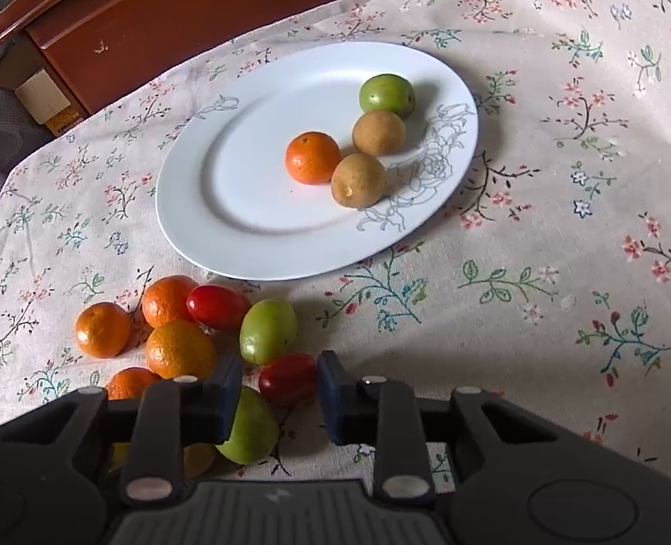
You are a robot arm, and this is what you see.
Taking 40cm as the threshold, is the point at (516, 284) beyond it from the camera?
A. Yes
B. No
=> B
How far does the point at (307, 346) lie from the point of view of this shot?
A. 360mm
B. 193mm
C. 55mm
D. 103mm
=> B
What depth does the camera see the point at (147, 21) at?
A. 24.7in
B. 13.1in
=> B
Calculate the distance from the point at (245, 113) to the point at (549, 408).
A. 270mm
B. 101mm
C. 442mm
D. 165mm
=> A
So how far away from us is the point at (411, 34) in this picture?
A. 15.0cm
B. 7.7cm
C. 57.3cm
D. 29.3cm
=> D
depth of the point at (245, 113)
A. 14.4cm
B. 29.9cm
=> B
